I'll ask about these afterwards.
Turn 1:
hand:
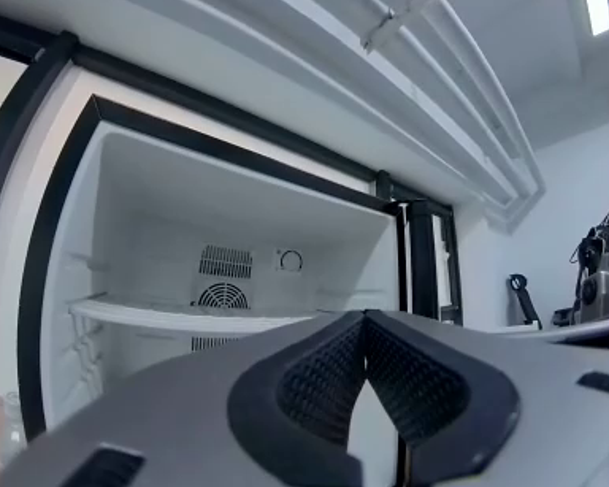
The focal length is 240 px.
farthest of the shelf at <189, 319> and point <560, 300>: point <560, 300>
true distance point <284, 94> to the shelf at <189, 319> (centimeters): 84.5
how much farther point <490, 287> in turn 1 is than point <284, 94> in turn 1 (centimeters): 65.0
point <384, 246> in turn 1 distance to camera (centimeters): 34.5
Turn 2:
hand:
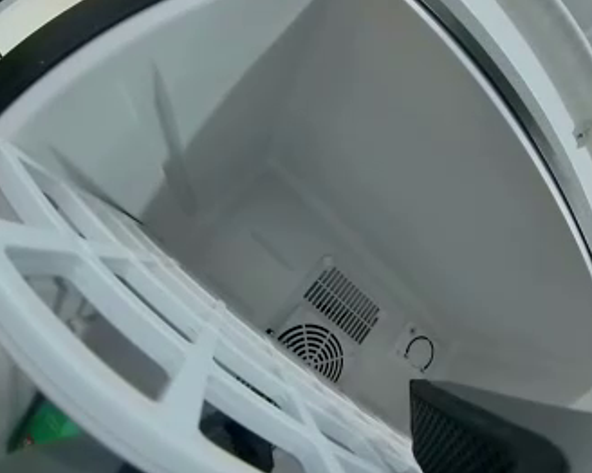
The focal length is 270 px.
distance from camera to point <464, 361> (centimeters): 28.0
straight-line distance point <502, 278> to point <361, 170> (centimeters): 13.8
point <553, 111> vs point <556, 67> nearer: point <556, 67>
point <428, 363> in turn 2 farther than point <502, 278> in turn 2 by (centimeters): 12.6
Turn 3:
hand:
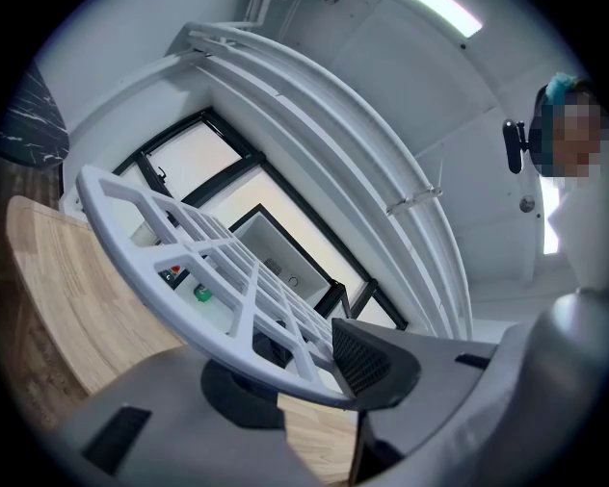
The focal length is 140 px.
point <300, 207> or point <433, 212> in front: point <433, 212>
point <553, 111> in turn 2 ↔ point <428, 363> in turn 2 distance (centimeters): 84.8
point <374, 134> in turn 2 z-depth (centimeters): 16.2
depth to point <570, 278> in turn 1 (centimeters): 142.7
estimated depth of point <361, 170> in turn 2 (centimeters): 19.7
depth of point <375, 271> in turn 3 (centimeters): 130.1
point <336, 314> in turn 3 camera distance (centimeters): 50.2
